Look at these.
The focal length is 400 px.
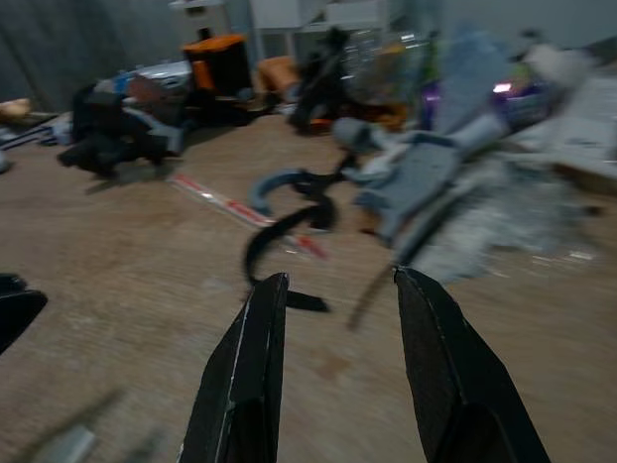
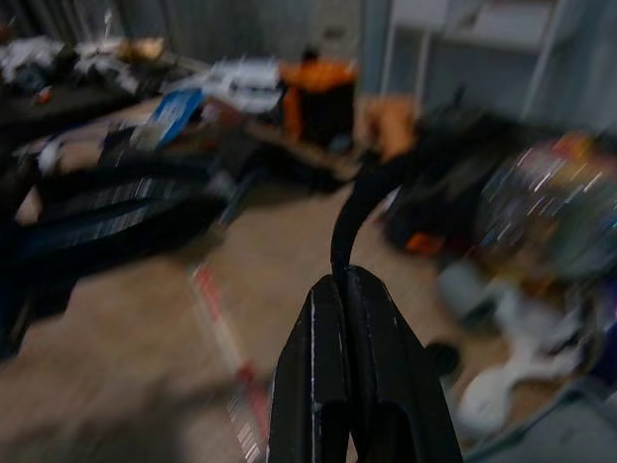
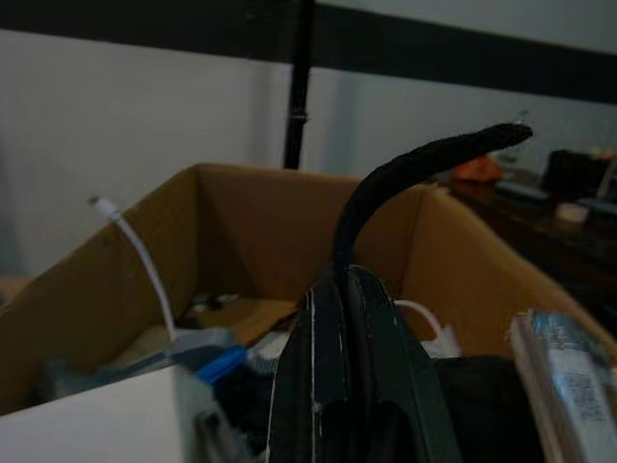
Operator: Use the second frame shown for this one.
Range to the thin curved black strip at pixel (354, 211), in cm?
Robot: Roughly 10.6 centimetres from the viewpoint.
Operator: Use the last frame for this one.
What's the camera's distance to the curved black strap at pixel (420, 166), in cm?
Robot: It's about 9.6 centimetres away.
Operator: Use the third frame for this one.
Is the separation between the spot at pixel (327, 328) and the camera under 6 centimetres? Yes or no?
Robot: no
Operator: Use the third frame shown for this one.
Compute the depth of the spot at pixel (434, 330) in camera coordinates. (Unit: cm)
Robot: 37.7 centimetres or so.
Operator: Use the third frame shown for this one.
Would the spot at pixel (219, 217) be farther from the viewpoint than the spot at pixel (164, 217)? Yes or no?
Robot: yes
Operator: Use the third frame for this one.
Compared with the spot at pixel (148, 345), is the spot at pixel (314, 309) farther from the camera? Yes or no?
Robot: no
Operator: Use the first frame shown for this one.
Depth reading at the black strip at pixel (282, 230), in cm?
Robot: Approximately 29.3 centimetres.
